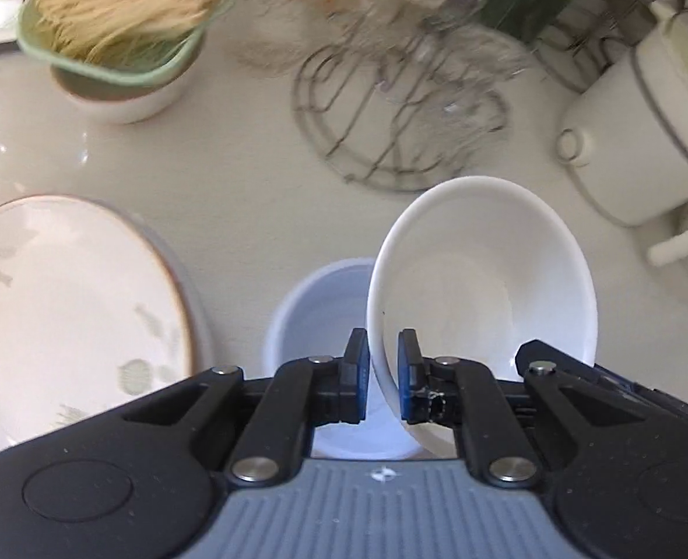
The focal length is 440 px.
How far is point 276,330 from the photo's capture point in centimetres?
23.3

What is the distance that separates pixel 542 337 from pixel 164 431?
6.91 inches

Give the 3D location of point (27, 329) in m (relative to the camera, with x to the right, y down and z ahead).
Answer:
(-0.211, 0.038, 0.233)

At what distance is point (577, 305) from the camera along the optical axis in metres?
0.179

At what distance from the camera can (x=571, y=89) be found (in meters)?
0.465

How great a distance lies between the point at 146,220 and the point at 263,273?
0.093 m

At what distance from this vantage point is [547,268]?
0.184 metres

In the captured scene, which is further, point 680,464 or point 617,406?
point 617,406

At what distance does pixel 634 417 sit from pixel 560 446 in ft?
0.057

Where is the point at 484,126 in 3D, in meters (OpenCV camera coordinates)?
(0.096, -0.105, 0.277)

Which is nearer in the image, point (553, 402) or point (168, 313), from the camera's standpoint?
point (553, 402)

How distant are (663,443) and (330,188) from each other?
0.978 ft

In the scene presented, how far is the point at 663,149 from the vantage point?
301mm

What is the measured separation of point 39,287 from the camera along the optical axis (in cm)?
23.7

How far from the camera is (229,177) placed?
0.310m

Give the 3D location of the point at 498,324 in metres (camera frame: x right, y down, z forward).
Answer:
(0.074, 0.023, 0.202)

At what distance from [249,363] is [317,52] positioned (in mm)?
273

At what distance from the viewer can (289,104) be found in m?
0.341

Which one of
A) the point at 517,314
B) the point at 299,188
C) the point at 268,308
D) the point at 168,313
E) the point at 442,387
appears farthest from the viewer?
the point at 299,188

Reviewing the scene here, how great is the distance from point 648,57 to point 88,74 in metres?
0.441

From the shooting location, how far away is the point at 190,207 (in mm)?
296

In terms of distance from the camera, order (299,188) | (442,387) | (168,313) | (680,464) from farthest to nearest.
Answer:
(299,188), (168,313), (442,387), (680,464)

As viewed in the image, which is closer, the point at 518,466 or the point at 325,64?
the point at 518,466
